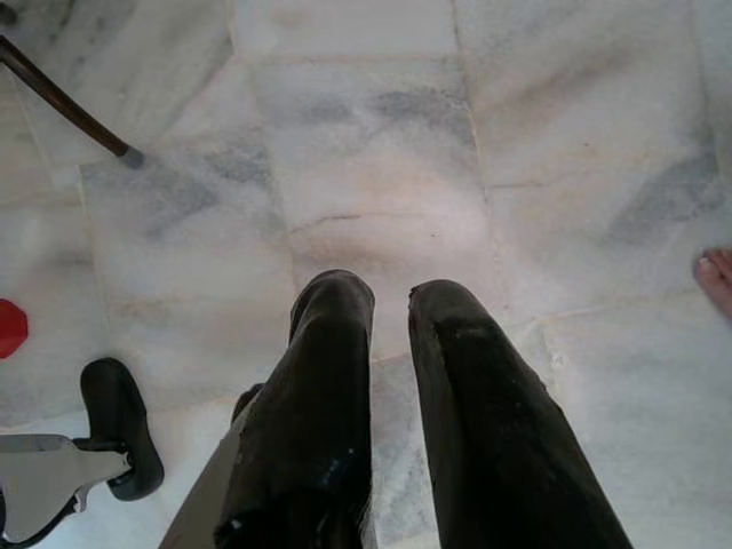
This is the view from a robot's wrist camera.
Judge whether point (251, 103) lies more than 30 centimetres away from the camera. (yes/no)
yes
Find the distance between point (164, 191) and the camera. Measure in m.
Point (164, 191) sits about 0.644 metres away.
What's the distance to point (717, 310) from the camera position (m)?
It's roughly 0.619 metres from the lens.
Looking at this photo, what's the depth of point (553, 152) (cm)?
Maybe 62.7 centimetres.
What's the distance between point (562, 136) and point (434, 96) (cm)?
Approximately 18.5 centimetres.
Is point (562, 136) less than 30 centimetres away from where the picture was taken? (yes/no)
no
